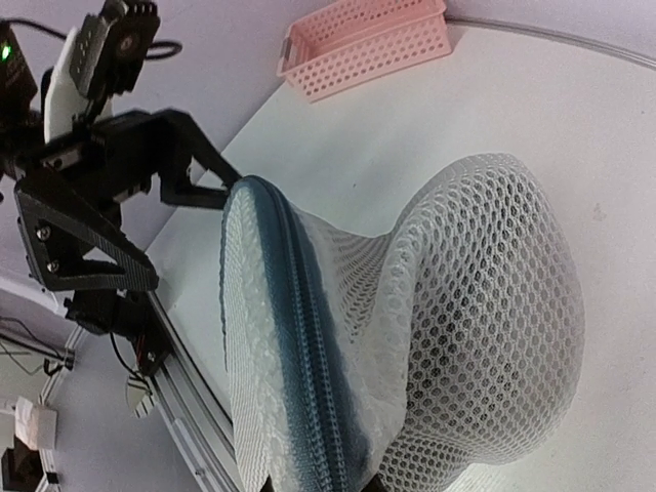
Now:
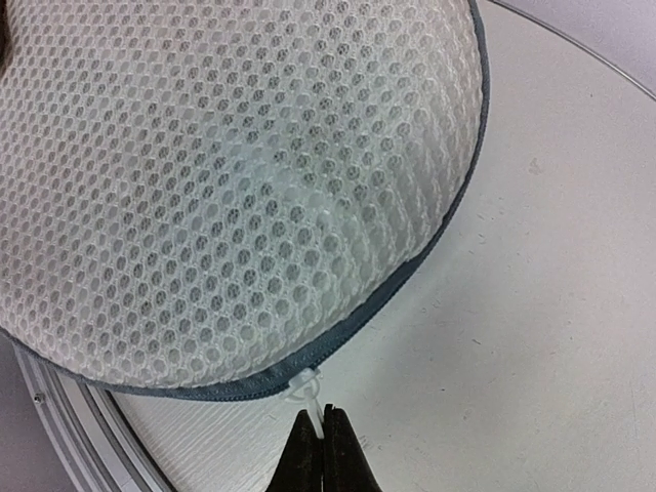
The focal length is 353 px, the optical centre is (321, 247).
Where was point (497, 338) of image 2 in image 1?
[577, 385]
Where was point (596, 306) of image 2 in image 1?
out of view
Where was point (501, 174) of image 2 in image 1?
[570, 231]
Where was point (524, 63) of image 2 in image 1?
[574, 99]
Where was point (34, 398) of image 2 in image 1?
[194, 472]
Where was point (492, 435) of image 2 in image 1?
[577, 468]
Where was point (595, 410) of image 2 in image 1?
out of view
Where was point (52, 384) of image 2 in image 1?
[210, 461]
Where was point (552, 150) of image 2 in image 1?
[614, 190]
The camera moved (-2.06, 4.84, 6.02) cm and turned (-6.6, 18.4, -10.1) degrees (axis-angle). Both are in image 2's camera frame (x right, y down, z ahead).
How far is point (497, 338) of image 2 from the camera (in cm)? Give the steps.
Same point in image 1: (577, 385)
Lens distortion: too large to triangulate
Depth ≈ 23.8 cm
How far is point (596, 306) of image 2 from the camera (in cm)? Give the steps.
Same point in image 1: out of view, so can't triangulate
Depth ≈ 23.1 cm
